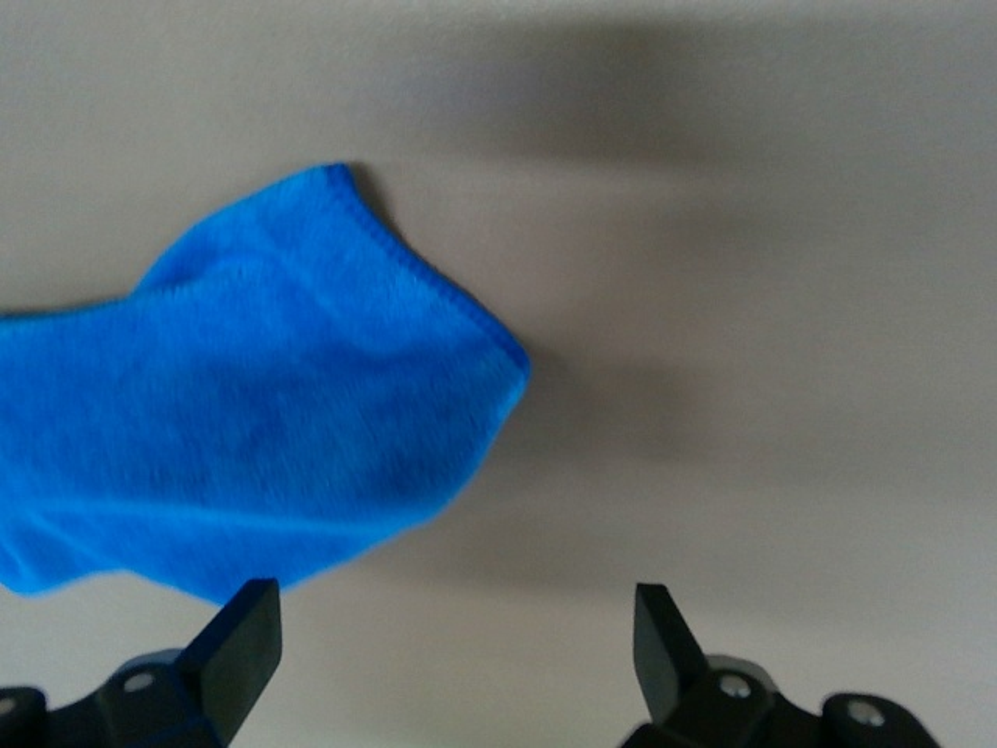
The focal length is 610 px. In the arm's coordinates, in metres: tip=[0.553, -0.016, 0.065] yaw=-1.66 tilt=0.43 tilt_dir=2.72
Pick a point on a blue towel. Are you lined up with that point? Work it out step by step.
Blue towel: pixel (267, 423)
Where the gripper would land: (498, 445)
Error right in the picture ≈ -0.080 m
Error up in the picture ≈ 0.015 m
Picture right, in the arm's axes = (cos(yaw), sin(yaw)) = (cos(-1.66), sin(-1.66)) = (-0.089, -0.996)
Picture up, in the arm's axes = (-sin(yaw), cos(yaw)) = (0.996, -0.089)
Move = error right × picture right + error up × picture up = -0.080 × (-0.089, -0.996) + 0.015 × (0.996, -0.089) = (0.022, 0.078) m
Target = tip + move = (0.553, -0.016) + (0.022, 0.078) = (0.575, 0.062) m
Length of the move = √(0.022² + 0.078²) = 0.081 m
Lined up (within 0.02 m)? 0.081 ≥ 0.02, so no
